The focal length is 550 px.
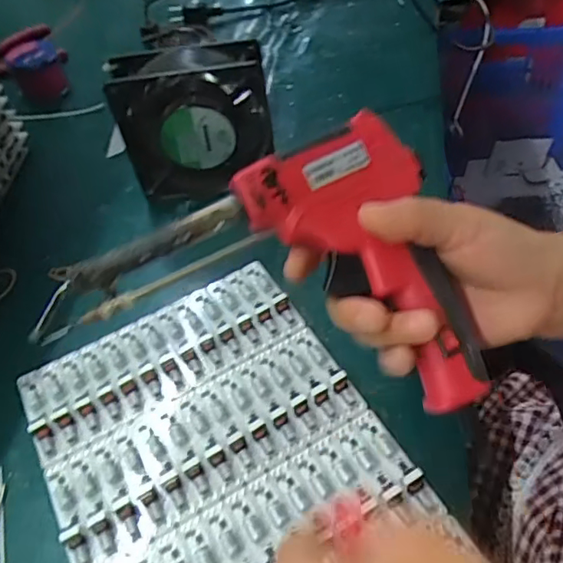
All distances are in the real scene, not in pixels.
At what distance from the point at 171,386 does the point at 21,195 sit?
28.1 centimetres

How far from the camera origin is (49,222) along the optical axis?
52.1cm

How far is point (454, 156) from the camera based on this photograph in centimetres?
136.5

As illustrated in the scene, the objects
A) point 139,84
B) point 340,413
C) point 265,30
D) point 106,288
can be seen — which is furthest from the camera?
point 265,30

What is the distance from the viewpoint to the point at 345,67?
1.970 ft

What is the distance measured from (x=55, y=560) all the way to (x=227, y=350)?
0.524 ft

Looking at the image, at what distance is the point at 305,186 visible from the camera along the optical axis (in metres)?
0.26

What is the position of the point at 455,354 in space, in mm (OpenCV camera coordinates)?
(84, 35, 262)

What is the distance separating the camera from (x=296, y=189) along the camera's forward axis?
261mm

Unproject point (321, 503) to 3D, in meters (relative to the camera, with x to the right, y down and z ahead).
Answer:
(0.023, 0.126, 0.311)

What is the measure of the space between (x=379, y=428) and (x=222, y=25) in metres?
0.54

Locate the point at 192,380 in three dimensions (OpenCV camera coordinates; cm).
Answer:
(-6.0, 6.8, 37.3)

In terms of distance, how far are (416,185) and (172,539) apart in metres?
0.24

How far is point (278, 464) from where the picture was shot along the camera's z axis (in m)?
0.33

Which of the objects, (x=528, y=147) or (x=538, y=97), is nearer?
(x=538, y=97)

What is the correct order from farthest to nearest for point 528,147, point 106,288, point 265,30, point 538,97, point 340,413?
point 528,147
point 538,97
point 265,30
point 340,413
point 106,288

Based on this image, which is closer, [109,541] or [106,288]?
[106,288]

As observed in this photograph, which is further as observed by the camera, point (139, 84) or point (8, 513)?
point (139, 84)

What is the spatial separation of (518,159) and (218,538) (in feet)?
4.51

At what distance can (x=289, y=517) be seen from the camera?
31.0cm

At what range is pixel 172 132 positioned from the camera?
17.16 inches

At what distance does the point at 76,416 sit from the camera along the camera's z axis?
35.8cm
